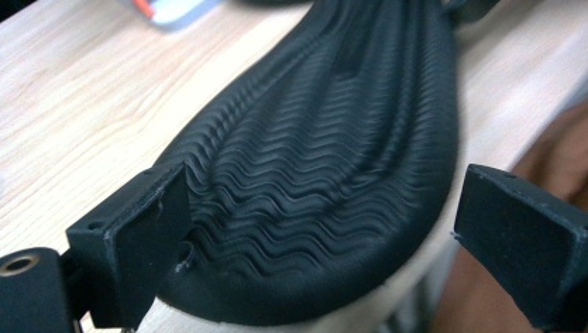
i need the depth for the surface at <405, 315>
[a] 0.076 metres
[b] 0.143 metres
Answer: b
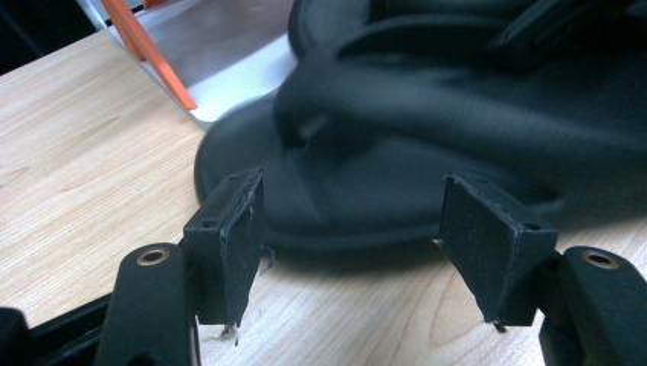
i need the depth for the surface at <46, 35>
[a] 0.641 metres
[b] 2.747 metres
[c] 1.327 metres
Answer: c
